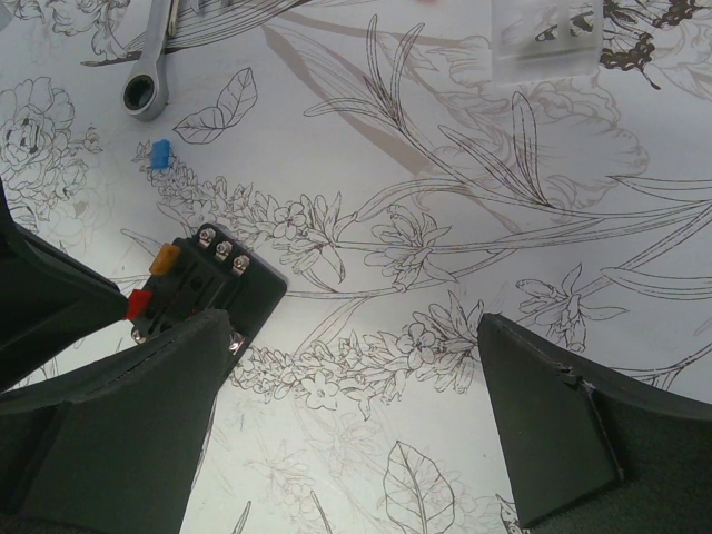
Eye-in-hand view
Operator: Taking the point at (585, 503) as the closer one, how much farther is the point at (55, 361)? No need to be exact.
Robot: About 207 millimetres
